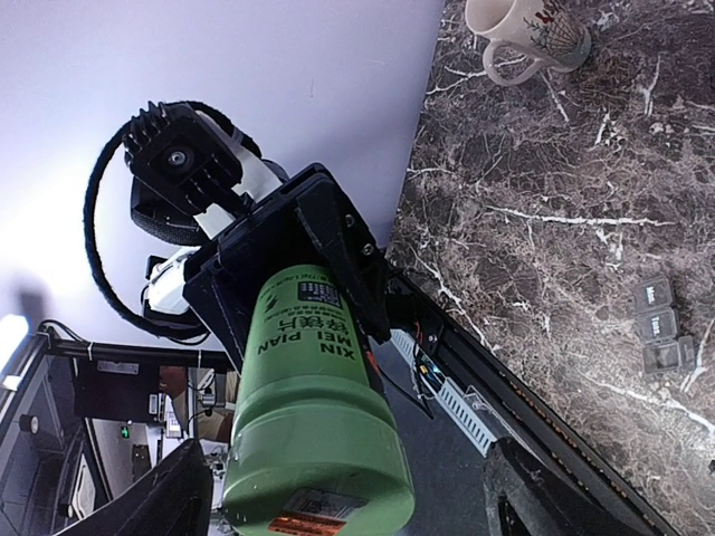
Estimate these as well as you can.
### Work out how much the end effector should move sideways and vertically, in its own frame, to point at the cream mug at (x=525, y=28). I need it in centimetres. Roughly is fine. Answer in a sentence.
To center the cream mug at (x=525, y=28) on the tool axis, the gripper moves 18 cm to the right and 18 cm up.

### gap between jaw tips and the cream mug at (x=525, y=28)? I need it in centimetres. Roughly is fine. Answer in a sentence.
The cream mug at (x=525, y=28) sits 42 cm from the gripper's fingertips.

